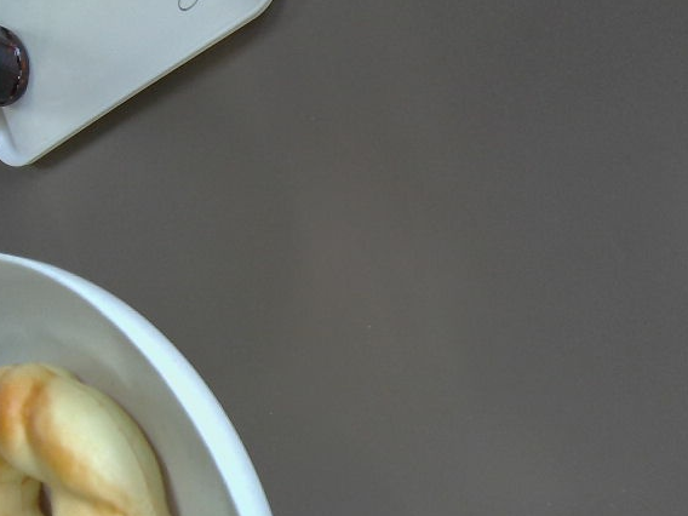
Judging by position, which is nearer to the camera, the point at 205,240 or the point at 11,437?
the point at 11,437

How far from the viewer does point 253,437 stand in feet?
1.38

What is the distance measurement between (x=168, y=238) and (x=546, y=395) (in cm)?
28.9

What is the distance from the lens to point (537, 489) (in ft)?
1.13

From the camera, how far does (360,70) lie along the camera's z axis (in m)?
0.35

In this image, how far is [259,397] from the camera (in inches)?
16.31

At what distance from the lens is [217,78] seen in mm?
395

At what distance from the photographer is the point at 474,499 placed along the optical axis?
1.179ft

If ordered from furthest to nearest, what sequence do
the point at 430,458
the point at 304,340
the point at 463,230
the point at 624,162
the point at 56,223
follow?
the point at 56,223 > the point at 304,340 > the point at 430,458 > the point at 463,230 > the point at 624,162

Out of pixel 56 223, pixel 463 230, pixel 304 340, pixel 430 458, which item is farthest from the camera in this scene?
pixel 56 223

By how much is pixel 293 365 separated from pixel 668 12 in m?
0.30

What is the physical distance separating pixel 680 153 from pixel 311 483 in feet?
1.04

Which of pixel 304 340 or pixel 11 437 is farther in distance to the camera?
pixel 304 340

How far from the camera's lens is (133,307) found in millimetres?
453

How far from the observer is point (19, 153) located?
18.74 inches

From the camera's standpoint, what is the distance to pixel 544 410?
336 millimetres

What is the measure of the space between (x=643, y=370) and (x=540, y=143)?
139 mm

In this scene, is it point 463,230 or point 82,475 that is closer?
point 82,475

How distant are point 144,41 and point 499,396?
351 mm

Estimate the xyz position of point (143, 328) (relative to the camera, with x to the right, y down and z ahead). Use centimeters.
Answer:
(-4.8, 1.7, 13.2)

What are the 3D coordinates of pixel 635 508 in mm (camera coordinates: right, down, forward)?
(168, 144, 323)

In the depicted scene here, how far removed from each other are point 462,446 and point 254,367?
0.514 ft

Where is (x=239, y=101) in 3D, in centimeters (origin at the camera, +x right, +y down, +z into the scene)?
(-7.3, -10.9, 39.0)
